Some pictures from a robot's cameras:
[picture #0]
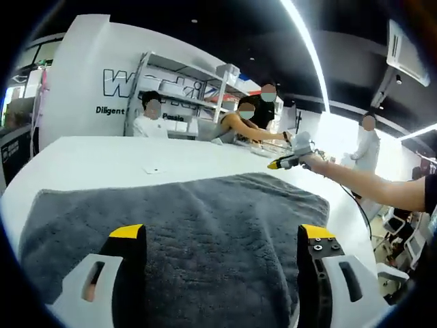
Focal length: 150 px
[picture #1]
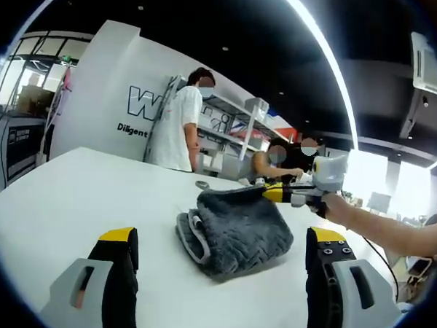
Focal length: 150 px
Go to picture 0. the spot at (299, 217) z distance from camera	0.9 ft
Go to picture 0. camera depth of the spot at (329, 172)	1.2 ft
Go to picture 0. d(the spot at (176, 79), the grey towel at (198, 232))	9.6 ft
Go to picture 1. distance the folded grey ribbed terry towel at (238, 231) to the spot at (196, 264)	0.3 ft
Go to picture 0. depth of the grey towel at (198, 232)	0.6 ft
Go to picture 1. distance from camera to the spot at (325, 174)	0.8 ft
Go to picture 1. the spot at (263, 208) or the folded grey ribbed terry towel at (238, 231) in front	the folded grey ribbed terry towel at (238, 231)
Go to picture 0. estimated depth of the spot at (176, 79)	7.8 ft
